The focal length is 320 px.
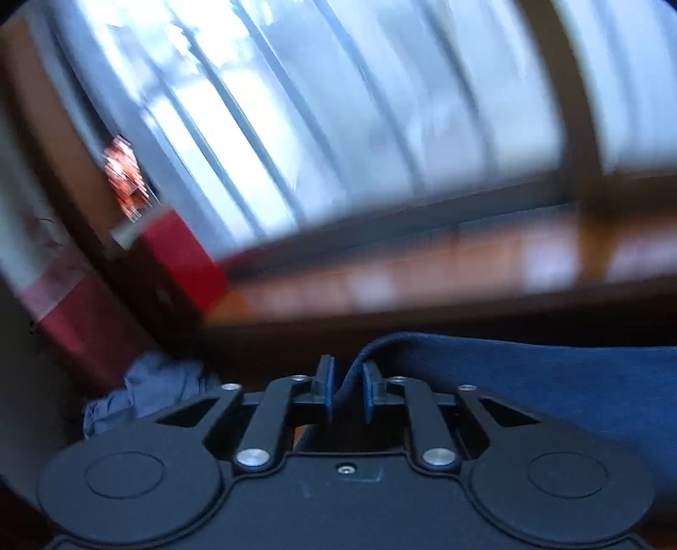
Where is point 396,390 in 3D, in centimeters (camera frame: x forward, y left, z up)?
(10.0, -1.6, -3.5)

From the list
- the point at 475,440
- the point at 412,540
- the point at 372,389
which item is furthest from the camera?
the point at 372,389

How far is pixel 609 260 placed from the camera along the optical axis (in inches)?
7.97

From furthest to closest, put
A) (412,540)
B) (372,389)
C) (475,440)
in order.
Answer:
(372,389), (475,440), (412,540)

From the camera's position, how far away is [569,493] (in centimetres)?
3.8

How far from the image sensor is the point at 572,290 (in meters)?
0.209

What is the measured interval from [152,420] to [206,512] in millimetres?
38

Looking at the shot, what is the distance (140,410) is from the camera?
0.395 m

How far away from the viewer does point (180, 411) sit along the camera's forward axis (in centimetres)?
7.6

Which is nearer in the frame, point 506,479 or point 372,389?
point 506,479

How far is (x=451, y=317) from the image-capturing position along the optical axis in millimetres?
274

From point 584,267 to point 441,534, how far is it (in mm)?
264

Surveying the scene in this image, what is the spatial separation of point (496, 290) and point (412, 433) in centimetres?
21.5

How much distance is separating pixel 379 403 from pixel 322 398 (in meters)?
0.019

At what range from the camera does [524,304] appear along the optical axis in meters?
0.233

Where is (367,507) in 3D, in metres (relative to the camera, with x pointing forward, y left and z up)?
(0.045, -0.003, -0.039)

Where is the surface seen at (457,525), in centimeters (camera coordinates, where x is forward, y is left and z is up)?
(3.8, -1.8, -4.0)

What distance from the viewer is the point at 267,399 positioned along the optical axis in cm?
8.6

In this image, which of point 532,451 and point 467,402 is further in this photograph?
point 467,402

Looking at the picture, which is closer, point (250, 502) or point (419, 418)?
point (250, 502)

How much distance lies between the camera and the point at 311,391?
0.103m

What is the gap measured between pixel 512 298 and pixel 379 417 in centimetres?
19.6

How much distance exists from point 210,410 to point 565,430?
9.4cm
